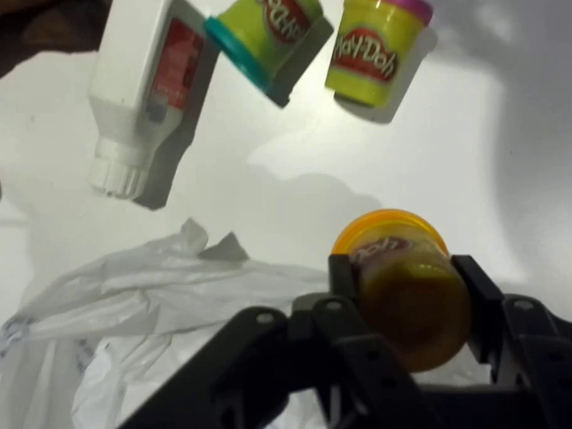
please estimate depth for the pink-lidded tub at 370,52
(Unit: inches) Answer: 9.2 inches
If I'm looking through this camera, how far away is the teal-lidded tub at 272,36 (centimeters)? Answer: 25.0 centimeters
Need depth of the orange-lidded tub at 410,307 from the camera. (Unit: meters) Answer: 0.144 meters
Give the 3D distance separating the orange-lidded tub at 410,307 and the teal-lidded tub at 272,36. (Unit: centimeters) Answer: 17.0 centimeters
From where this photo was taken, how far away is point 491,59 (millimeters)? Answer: 263 millimeters
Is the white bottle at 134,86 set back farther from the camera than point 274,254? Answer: no
